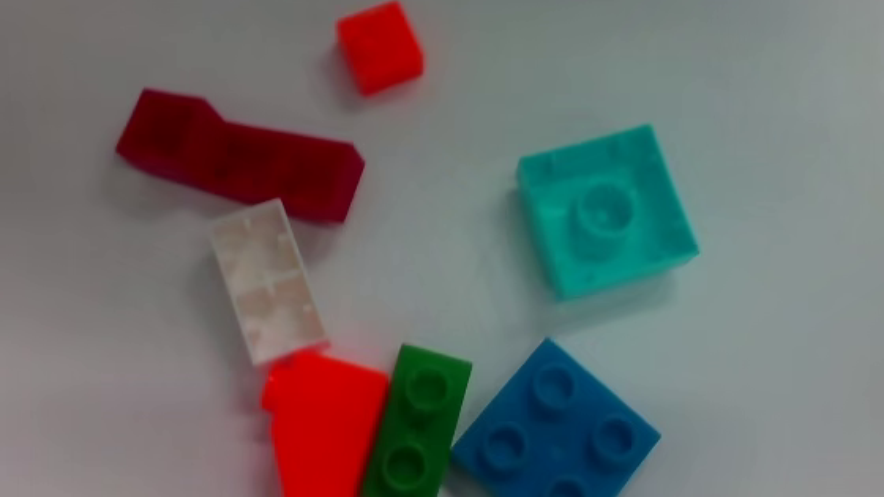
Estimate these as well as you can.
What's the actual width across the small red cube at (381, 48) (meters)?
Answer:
0.018
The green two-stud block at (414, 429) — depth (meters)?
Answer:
0.192
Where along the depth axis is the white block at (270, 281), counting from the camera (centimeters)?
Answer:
19.6
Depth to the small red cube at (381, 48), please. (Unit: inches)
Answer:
8.6
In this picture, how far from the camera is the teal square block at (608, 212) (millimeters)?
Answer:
213
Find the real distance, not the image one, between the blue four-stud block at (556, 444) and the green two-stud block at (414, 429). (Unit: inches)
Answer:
1.1
